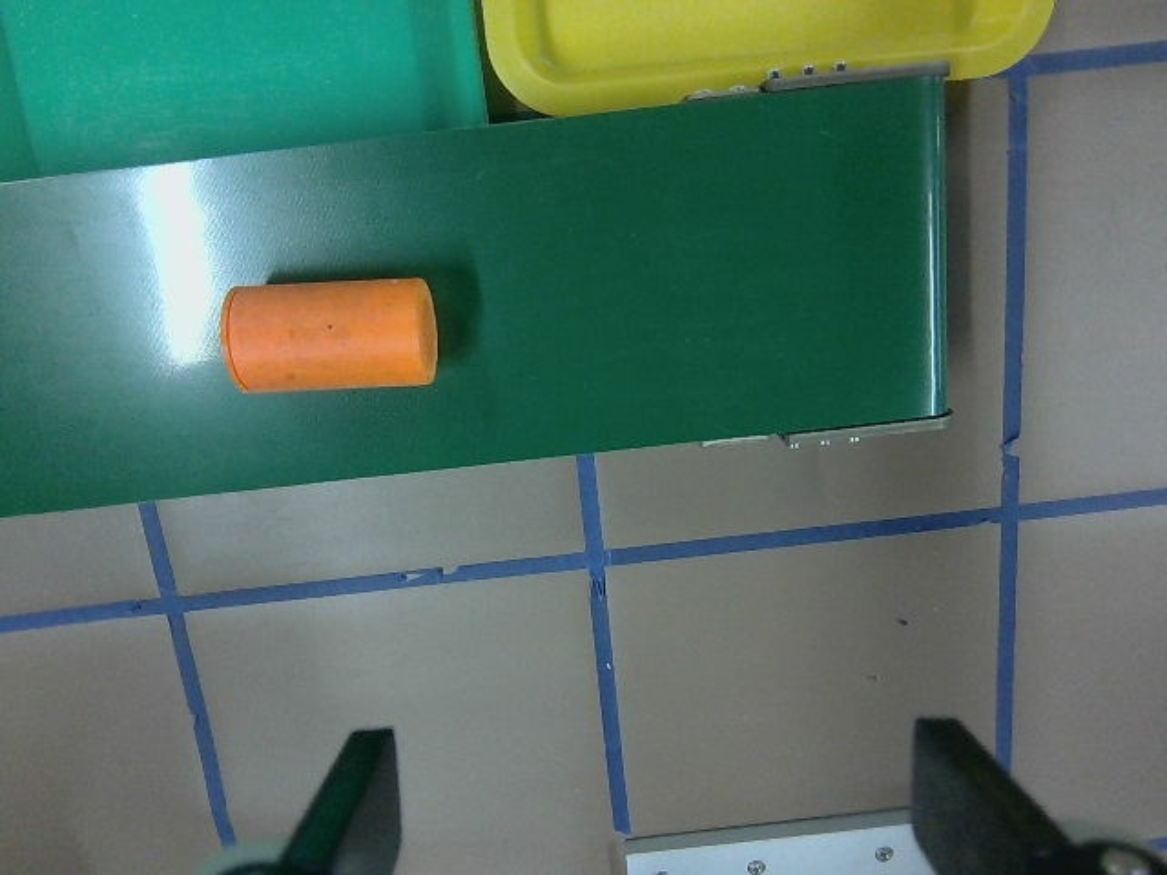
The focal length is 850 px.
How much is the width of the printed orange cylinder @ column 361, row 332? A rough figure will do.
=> about 4 centimetres
